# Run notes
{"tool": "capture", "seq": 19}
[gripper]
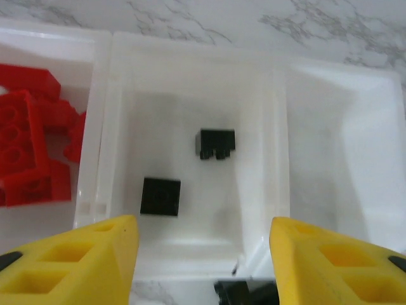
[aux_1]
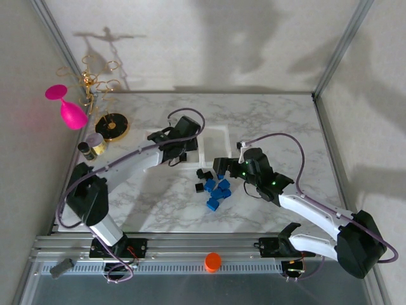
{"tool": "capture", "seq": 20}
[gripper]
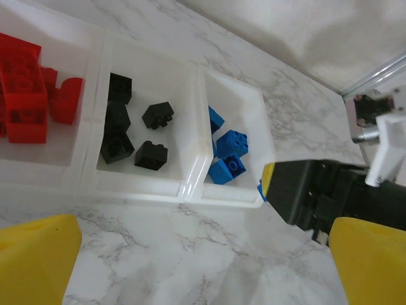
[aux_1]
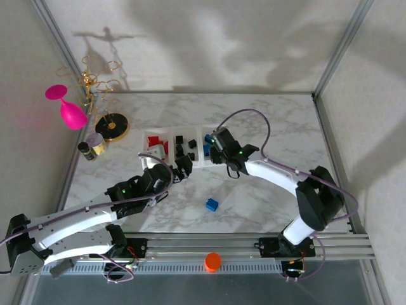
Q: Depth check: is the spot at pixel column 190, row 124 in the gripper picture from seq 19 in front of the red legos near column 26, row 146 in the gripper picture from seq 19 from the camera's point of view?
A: no
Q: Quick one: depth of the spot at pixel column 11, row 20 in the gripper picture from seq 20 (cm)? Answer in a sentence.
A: That's 25.0 centimetres.
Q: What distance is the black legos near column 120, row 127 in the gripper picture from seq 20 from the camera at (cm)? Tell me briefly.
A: Approximately 29.4 centimetres.
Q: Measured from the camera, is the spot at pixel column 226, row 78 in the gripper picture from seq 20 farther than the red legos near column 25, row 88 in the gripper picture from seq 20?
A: yes
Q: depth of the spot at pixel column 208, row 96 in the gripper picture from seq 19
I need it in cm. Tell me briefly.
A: 25.5 centimetres or so.
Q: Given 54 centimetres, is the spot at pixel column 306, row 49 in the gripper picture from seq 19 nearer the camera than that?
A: yes
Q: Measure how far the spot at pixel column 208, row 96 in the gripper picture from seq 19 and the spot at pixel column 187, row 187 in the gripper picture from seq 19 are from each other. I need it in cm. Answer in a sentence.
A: It's about 9.5 centimetres.
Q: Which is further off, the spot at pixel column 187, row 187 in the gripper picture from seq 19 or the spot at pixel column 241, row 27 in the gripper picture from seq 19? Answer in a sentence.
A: The spot at pixel column 241, row 27 in the gripper picture from seq 19 is further away.
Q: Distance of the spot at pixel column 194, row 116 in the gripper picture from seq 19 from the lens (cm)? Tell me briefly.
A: About 25.5 centimetres.
